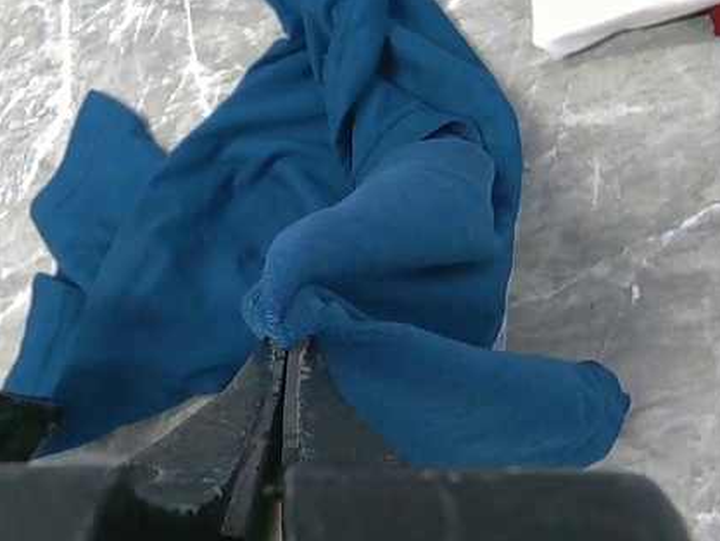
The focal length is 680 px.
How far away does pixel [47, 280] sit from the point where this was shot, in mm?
447mm.

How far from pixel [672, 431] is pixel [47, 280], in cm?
38.4cm.

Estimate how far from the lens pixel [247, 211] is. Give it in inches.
16.2in.

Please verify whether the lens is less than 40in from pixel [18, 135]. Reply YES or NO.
YES.

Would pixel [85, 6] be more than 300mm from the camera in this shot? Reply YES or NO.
YES.

